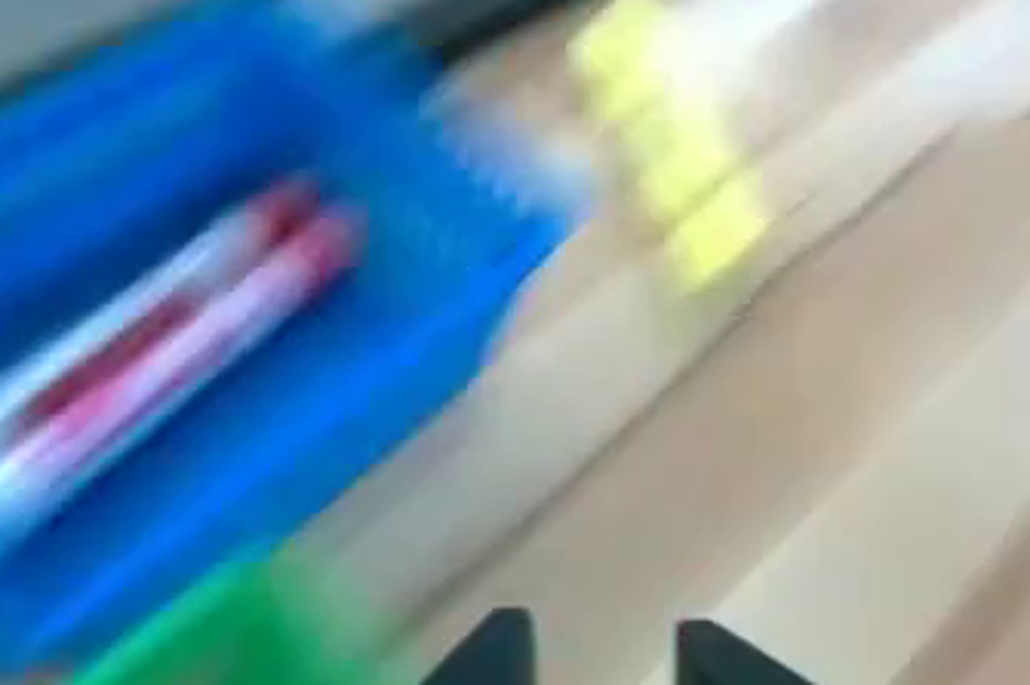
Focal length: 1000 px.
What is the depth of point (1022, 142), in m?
0.34
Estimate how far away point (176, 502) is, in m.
0.24
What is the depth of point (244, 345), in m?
0.25
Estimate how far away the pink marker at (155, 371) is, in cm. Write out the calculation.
Real size ≈ 1.8 cm
Edge pixels: (133, 344), (181, 404)
Apparent size = √((181 - 133)² + (404 - 344)²) = 77 px
Depth = focal length · real size / apparent size = 1000 · 1.8 / 77 = 23.4 cm
